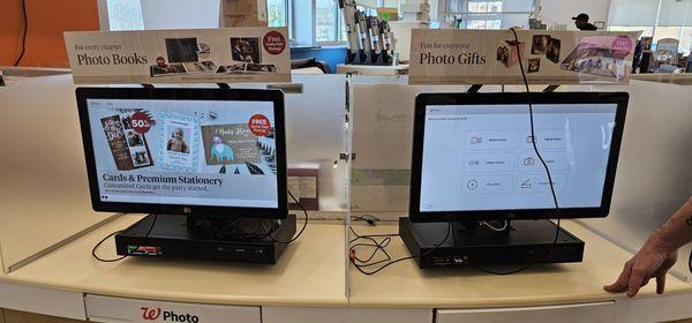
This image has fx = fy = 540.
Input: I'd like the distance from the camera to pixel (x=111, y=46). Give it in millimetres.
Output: 1313 millimetres
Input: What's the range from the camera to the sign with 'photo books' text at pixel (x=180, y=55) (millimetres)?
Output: 1295 millimetres
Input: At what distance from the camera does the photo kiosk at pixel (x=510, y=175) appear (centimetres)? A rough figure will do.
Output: 133 centimetres
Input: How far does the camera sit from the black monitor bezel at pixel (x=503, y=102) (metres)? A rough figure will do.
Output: 1.27 metres
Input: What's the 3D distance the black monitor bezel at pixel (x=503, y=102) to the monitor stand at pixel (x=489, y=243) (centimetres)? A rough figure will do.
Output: 34 centimetres
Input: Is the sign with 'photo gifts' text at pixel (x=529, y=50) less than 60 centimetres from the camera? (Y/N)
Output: N
